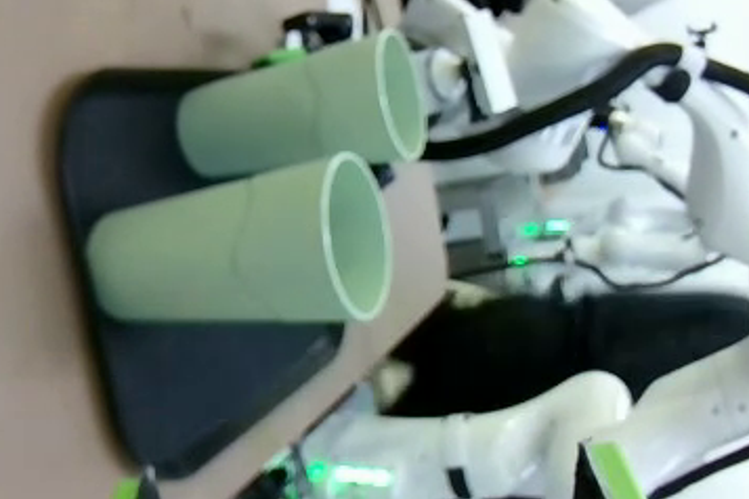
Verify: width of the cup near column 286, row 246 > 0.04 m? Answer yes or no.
Yes

